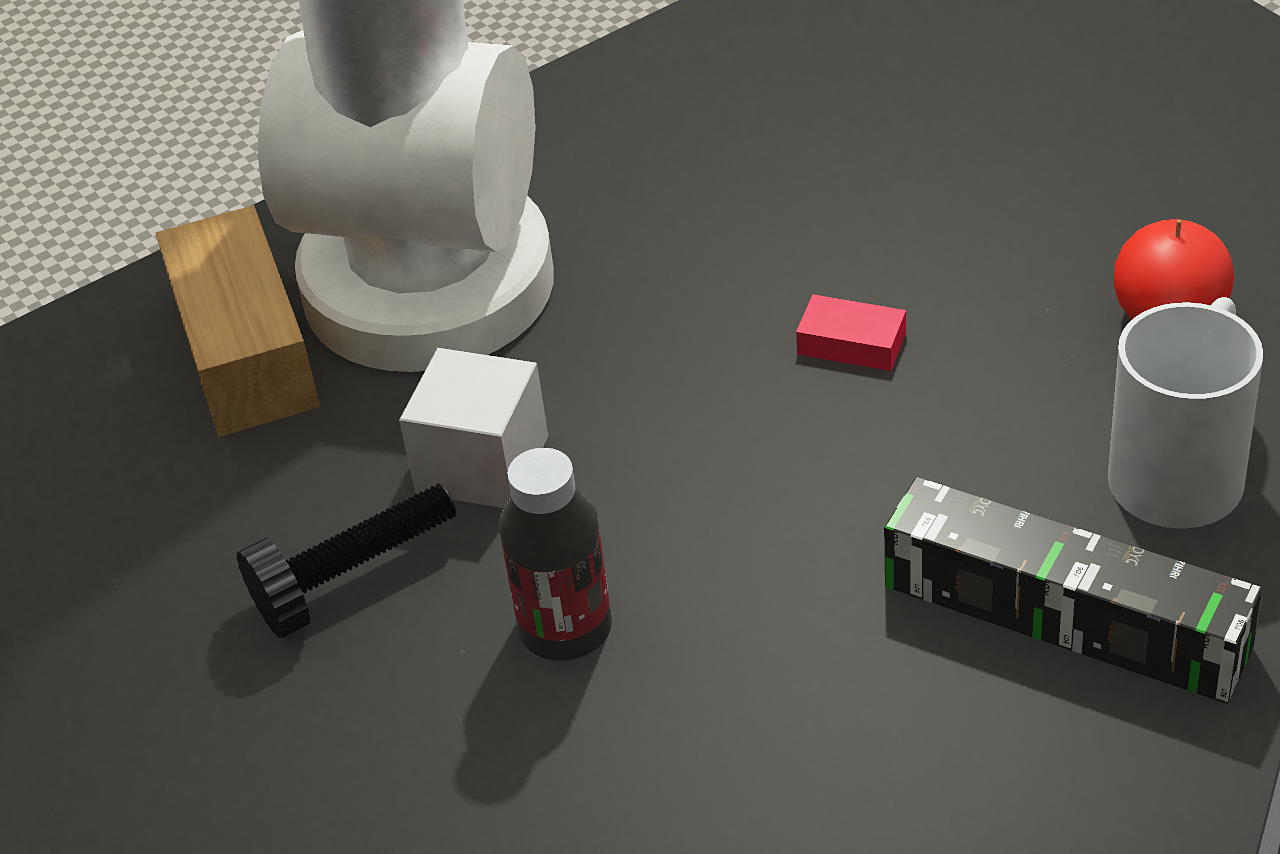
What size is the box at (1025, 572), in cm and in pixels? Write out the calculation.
Actual span ≈ 17.9 cm
Opposite edges: (885, 525), (1252, 648)
Span in the image = √((1252 − 885)² + (648 − 525)²) = 387 px
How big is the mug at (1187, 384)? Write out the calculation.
Actual span ≈ 11.1 cm
Opposite edges: (1176, 527), (1194, 303)
Span in the image = √((1194 − 1176)² + (527 − 303)²) = 225 px
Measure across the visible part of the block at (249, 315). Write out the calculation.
Actual span ≈ 5.8 cm
Opposite edges: (186, 335), (289, 303)
Span in the image = √((289 − 186)² + (335 − 303)²) = 108 px
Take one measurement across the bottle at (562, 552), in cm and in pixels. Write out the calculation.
Actual span ≈ 4.5 cm
Opposite edges: (505, 562), (601, 546)
Span in the image = √((601 − 505)² + (562 − 546)²) = 97 px
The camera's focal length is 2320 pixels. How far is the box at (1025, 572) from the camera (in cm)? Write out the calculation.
Depth = focal length × actual span ÷ span in the image = 2320 × 17.9 ÷ 387 = 107.3 cm
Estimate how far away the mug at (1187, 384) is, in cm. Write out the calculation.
Depth = focal length × actual span ÷ span in the image = 2320 × 11.1 ÷ 225 = 114.5 cm
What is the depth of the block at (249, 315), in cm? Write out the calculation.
Depth = focal length × actual span ÷ span in the image = 2320 × 5.8 ÷ 108 = 124.6 cm
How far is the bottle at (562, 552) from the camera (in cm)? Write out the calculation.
Depth = focal length × actual span ÷ span in the image = 2320 × 4.5 ÷ 97 = 107.6 cm
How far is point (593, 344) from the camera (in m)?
1.288
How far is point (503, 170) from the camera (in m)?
1.244
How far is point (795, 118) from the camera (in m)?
1.419
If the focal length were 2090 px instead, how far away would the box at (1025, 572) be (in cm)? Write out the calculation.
Depth = focal length × actual span ÷ span in the image = 2090 × 17.9 ÷ 387 = 96.7 cm
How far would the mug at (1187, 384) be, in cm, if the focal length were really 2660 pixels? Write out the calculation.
Depth = focal length × actual span ÷ span in the image = 2660 × 11.1 ÷ 225 = 131.2 cm
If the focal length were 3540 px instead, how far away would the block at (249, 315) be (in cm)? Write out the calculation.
Depth = focal length × actual span ÷ span in the image = 3540 × 5.8 ÷ 108 = 190.1 cm
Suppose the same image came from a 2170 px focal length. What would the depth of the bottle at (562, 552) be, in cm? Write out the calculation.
Depth = focal length × actual span ÷ span in the image = 2170 × 4.5 ÷ 97 = 100.7 cm
